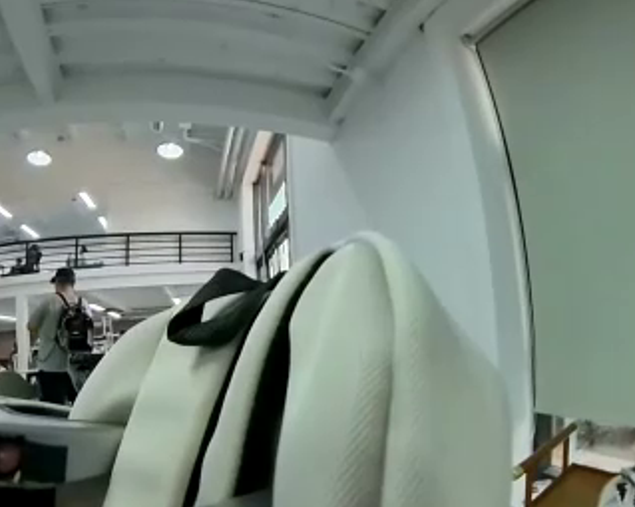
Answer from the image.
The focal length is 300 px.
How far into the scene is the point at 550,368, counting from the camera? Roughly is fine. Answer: Around 3 ft
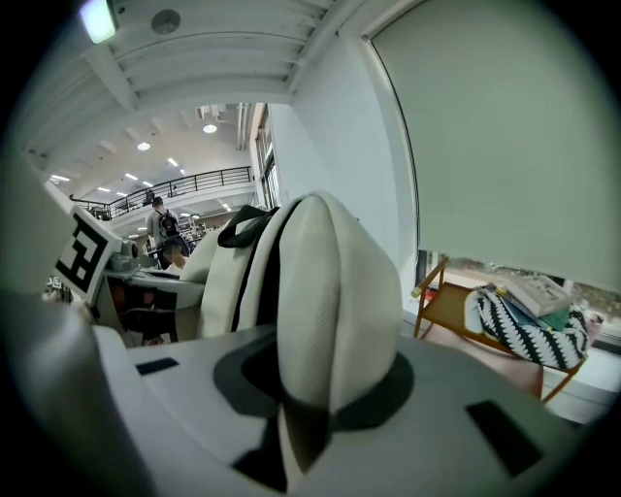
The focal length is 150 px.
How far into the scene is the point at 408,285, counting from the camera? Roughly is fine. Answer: Around 3 ft
